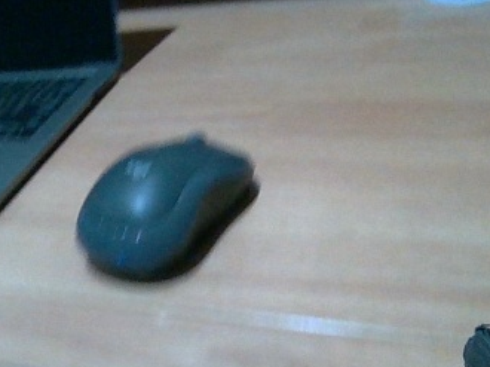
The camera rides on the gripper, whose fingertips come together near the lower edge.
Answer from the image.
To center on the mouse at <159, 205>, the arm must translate left.
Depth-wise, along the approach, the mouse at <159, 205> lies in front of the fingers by 145 millimetres.
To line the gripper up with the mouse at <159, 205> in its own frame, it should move 14 millimetres left and 52 millimetres down.
